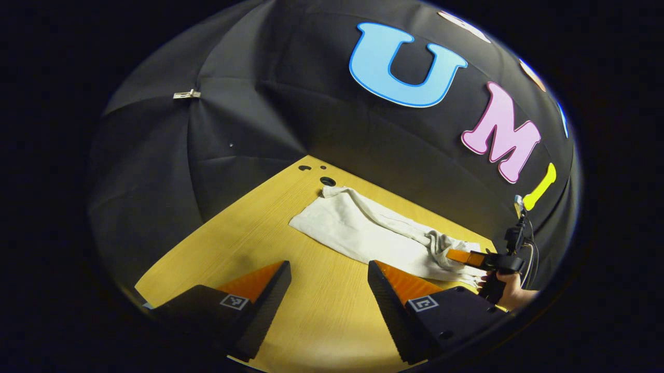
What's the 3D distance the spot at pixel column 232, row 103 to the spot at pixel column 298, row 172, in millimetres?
371 mm.
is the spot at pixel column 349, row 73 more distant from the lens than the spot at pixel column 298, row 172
No.
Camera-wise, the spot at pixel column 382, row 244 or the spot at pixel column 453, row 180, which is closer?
The spot at pixel column 382, row 244.
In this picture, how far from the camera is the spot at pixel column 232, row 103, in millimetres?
417 mm.
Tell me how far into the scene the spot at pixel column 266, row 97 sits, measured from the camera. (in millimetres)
461 mm.
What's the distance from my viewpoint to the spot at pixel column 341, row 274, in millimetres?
280 mm.
